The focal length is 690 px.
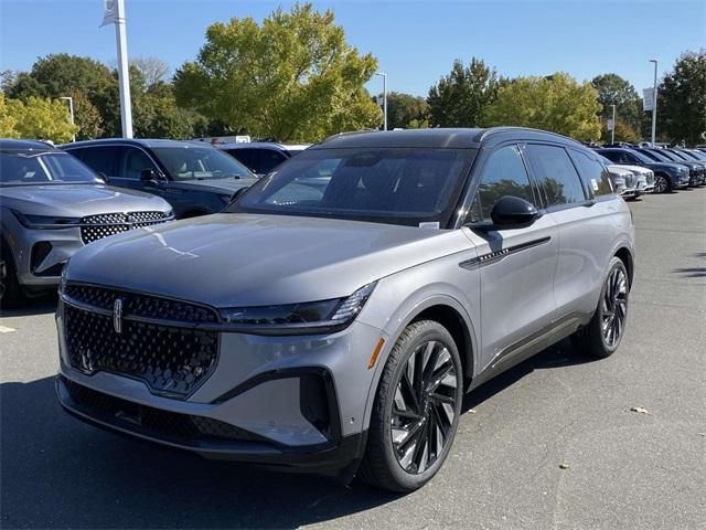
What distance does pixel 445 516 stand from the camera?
10.5ft

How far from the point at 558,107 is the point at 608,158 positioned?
80.4 ft

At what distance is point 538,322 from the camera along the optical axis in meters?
4.48

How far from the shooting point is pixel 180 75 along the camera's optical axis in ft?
118

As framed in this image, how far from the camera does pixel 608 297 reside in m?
5.68

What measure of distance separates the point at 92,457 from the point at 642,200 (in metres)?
23.8

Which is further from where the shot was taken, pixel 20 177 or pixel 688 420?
pixel 20 177

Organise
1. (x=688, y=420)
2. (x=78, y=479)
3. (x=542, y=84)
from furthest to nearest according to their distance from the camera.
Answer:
(x=542, y=84) → (x=688, y=420) → (x=78, y=479)

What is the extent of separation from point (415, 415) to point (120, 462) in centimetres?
162

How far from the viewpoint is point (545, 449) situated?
393 cm

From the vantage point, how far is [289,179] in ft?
15.6

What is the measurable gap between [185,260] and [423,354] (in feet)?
4.01

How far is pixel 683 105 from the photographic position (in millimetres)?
52281

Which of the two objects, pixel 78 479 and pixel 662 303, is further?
pixel 662 303

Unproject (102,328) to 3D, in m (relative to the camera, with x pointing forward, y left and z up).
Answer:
(3.22, 1.17, -0.30)

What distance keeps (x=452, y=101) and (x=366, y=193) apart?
54.2 meters

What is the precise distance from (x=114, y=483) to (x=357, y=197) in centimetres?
210

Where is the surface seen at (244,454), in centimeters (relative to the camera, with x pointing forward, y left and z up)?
(283, 44, -77)

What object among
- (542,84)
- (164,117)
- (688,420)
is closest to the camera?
(688,420)

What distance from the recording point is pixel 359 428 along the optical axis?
9.77ft

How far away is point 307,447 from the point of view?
2.85 m

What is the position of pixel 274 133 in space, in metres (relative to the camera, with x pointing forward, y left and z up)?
(36.28, 4.14, 6.92)

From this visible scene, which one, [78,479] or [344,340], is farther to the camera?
[78,479]
